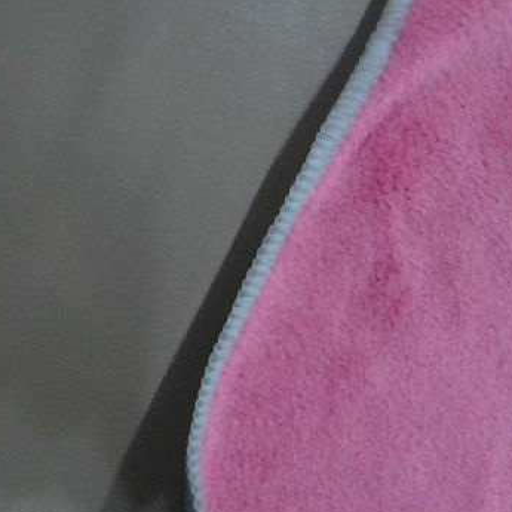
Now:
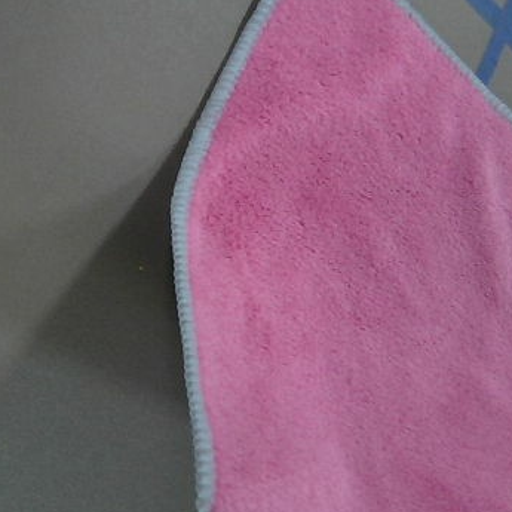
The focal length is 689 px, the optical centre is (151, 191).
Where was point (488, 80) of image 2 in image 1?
out of view
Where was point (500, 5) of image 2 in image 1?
out of view
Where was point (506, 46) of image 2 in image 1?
out of view
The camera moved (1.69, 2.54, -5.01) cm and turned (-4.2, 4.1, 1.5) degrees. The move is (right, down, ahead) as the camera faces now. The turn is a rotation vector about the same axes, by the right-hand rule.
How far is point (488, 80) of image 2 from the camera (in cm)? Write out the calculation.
In image 1: out of view, so can't triangulate
Depth by eye ≈ 30.9 cm
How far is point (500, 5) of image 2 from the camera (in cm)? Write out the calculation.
In image 1: out of view, so can't triangulate
Depth by eye ≈ 30.8 cm
